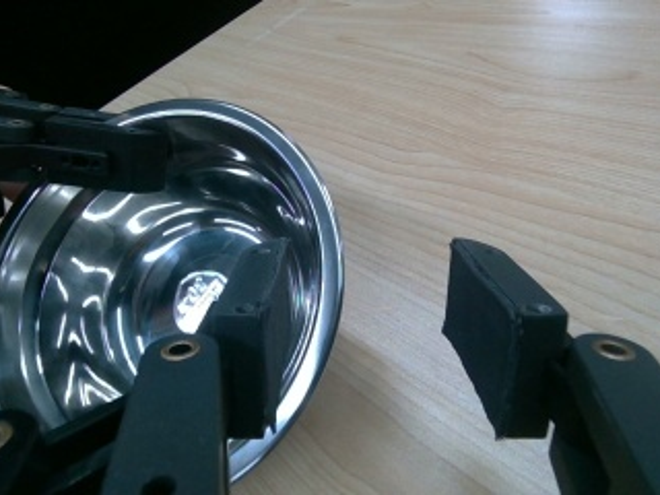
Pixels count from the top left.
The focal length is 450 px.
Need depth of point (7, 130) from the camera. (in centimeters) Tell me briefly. Along the camera's viewing axis, point (7, 130) is 14.8 centimeters out.
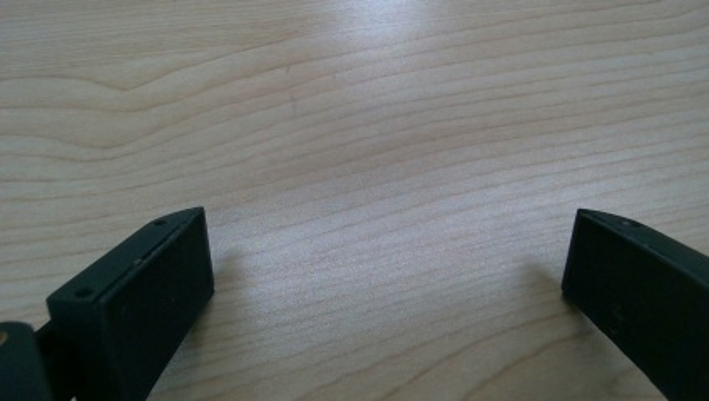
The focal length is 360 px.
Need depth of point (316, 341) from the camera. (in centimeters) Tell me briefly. Along the camera's viewing axis, point (316, 341) is 9.1 centimeters out.
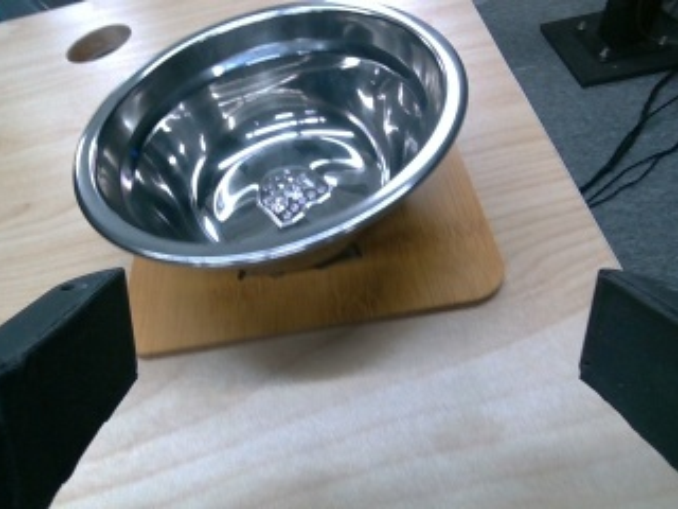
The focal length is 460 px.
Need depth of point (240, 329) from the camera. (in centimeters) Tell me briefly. Along the camera's viewing axis, point (240, 329) is 16.1 centimeters out.
